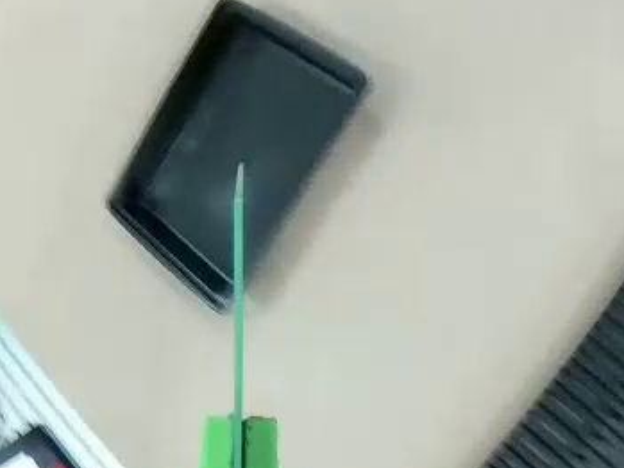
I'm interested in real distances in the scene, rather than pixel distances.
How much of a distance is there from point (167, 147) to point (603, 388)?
0.353 metres

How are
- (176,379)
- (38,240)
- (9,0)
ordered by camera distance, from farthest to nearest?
(9,0) → (38,240) → (176,379)

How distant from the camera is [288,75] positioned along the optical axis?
0.450 m

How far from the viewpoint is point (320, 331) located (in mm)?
430

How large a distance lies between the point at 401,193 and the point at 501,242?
72 millimetres

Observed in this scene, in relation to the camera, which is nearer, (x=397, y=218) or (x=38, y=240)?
(x=397, y=218)

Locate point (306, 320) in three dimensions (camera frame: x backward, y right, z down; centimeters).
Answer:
(-43.5, -0.3, 5.9)

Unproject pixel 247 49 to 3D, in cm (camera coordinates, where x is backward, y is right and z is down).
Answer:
(-46.6, -4.6, -13.9)

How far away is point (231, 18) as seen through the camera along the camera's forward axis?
0.453 metres

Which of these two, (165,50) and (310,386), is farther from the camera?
(165,50)

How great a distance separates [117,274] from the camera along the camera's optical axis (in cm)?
51.4

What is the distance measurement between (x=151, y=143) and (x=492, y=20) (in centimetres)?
26.3

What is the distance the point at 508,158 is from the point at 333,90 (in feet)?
0.424

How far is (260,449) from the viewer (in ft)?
0.424

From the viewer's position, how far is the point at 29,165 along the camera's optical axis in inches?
22.51

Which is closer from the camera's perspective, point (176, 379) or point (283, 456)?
point (283, 456)

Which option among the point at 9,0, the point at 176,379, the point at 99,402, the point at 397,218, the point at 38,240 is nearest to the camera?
the point at 397,218

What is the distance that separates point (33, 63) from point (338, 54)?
0.329 metres

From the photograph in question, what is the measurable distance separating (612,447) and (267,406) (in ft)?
0.782

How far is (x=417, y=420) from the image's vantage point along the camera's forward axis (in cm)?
39.5

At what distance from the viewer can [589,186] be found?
0.357m

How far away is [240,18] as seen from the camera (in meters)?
0.454

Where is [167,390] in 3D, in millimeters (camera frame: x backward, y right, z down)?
(-486, -114, 124)
